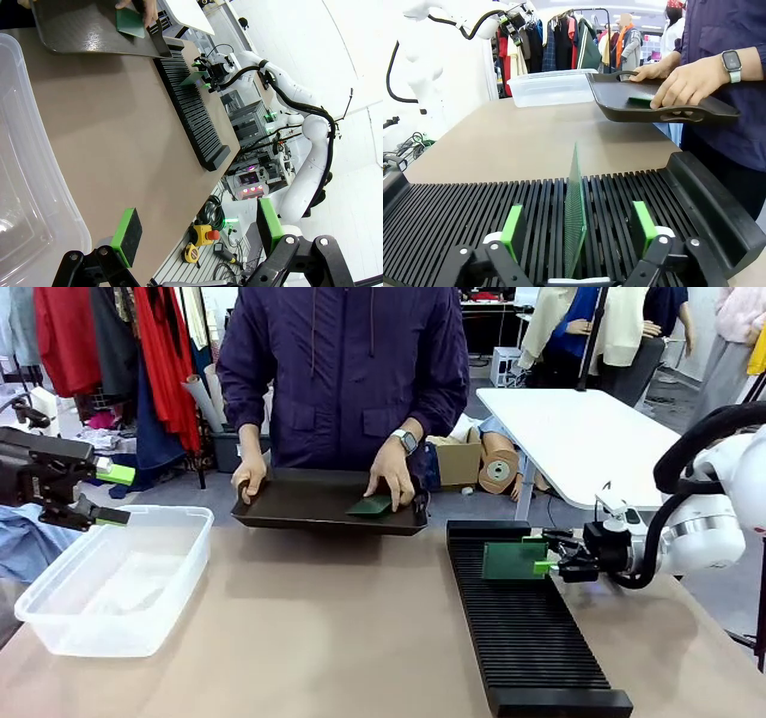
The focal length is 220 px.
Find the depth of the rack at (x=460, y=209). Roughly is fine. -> about 240 mm
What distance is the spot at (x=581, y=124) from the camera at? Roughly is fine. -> about 540 mm
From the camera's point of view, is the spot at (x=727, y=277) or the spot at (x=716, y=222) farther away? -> the spot at (x=716, y=222)
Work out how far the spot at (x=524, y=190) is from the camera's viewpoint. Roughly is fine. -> about 277 mm
